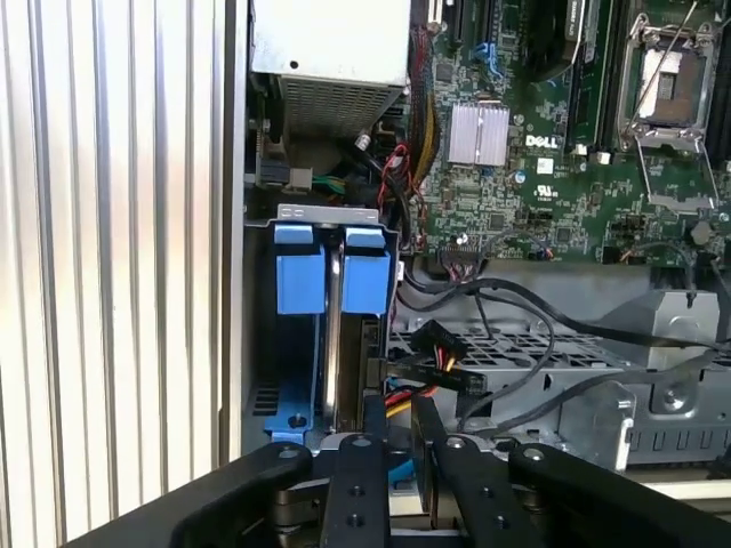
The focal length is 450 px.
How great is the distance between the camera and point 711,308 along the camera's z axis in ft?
0.969

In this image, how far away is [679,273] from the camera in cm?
38.6

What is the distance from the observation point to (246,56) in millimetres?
174

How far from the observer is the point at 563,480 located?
0.307 feet

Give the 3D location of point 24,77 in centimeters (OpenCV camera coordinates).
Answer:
(-23.4, -13.8, 30.5)

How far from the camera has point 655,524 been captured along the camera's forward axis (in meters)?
0.078

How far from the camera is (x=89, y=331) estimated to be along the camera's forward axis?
34.3 centimetres

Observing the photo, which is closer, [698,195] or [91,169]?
[91,169]

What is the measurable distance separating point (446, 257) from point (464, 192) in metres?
0.051

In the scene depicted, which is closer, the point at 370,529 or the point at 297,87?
the point at 370,529

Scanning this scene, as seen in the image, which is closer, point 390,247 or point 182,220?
point 390,247

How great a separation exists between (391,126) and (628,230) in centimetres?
21.4

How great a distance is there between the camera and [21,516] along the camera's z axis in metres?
0.356

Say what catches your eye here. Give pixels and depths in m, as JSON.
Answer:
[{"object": "disk", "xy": [332, 321], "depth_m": 0.211}]

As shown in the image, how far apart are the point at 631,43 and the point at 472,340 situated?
25.7 cm

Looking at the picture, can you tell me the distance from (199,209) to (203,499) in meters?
0.285

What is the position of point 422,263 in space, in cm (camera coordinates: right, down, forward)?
(4.3, -1.3, 35.2)

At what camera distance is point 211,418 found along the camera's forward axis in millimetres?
369
